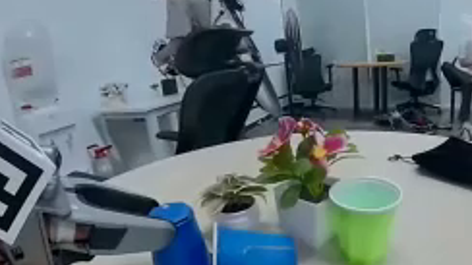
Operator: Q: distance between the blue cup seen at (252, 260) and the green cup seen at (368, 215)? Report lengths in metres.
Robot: 0.113m
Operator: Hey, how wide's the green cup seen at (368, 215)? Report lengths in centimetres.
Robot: 5.8cm
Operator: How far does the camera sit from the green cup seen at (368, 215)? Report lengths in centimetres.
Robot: 25.5cm
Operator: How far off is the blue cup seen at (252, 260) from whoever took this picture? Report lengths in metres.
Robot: 0.247m
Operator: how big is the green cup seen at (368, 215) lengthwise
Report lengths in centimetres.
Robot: 9.0cm
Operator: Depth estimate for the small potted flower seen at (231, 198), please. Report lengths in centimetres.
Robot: 34.2cm
